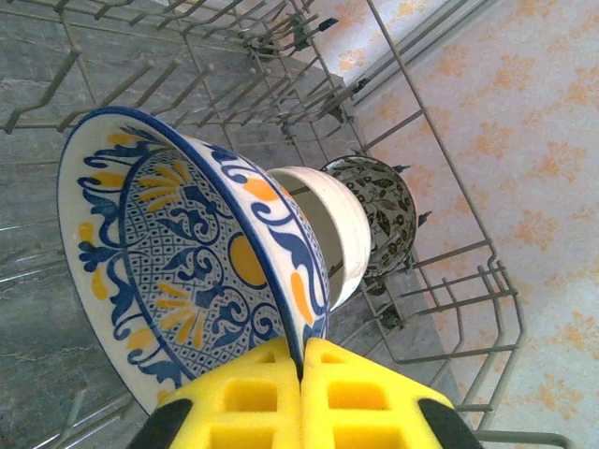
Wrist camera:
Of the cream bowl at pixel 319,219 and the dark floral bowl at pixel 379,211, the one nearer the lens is the cream bowl.
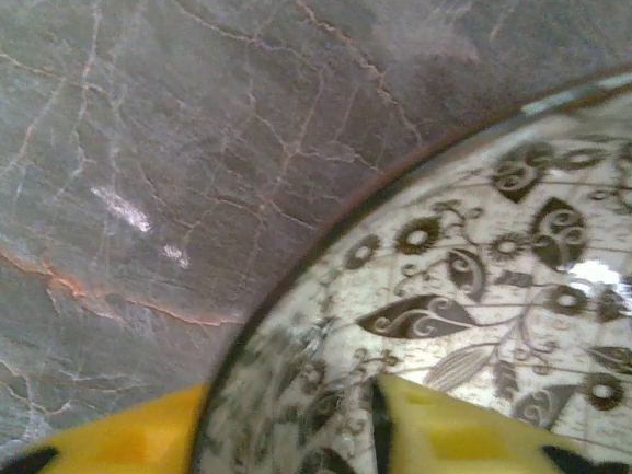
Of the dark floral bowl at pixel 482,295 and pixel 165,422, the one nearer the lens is pixel 165,422.
